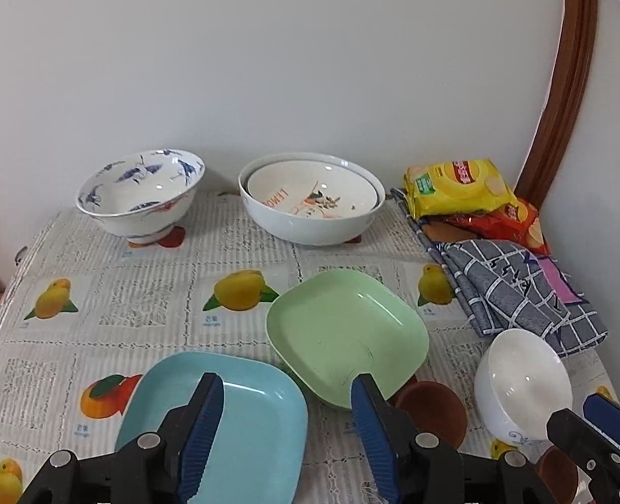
Question: Tell me the distance from the viewpoint to the surface at x=466, y=247. (Unit: meters) Just the number.
Answer: 0.385

Question: What's the 3D distance the surface at x=270, y=113 to the surface at x=466, y=247 (meters)? Just the number.
Answer: 0.345

Question: Please compute the straight-line distance between the surface at x=206, y=217 and the surface at x=115, y=200. (Unit: meters) Just the number.
Answer: 0.148

Question: How much deeper does the surface at x=270, y=113 sit in the image than the surface at x=347, y=221 (meters)? Just the number.
Answer: 0.099

Question: distance from camera to the surface at x=115, y=200 (meters)? Just the number.
Answer: 0.403

Question: The surface at x=543, y=266 and the surface at x=347, y=221: distance (meters)? Just the number.
Answer: 0.337

